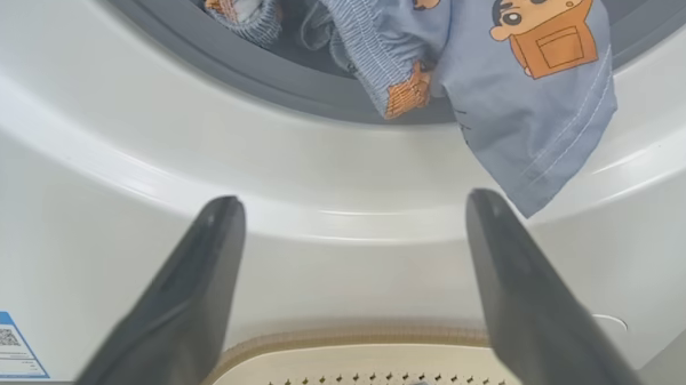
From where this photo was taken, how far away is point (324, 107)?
280 mm

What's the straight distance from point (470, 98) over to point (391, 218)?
123 mm

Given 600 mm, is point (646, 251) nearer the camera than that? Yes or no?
yes

